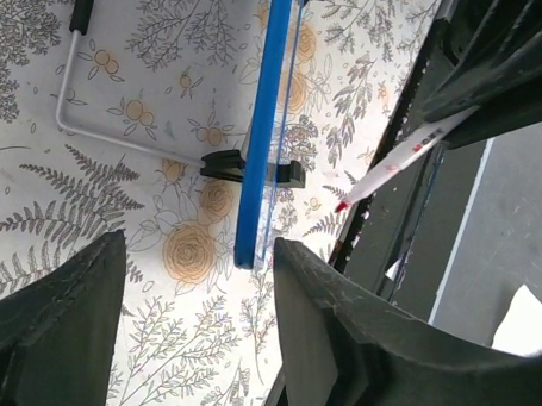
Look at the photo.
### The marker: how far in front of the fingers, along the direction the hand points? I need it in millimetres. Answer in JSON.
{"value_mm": 83}

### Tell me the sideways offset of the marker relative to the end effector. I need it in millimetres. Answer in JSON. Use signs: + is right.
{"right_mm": 101}

